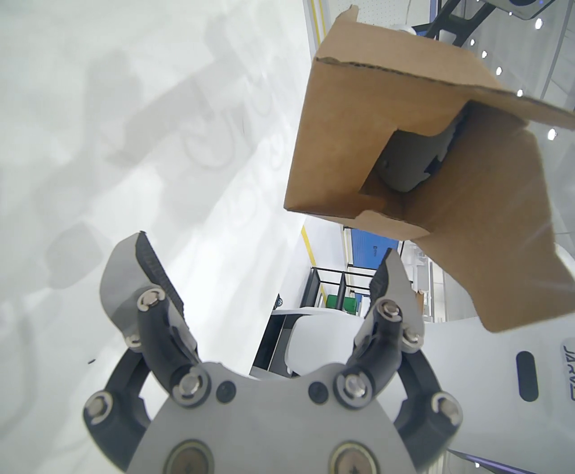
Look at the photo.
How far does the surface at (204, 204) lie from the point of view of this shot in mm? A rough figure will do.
225

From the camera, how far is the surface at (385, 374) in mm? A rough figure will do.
63

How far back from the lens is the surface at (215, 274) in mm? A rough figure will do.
254

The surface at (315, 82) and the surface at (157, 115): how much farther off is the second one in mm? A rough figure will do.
90

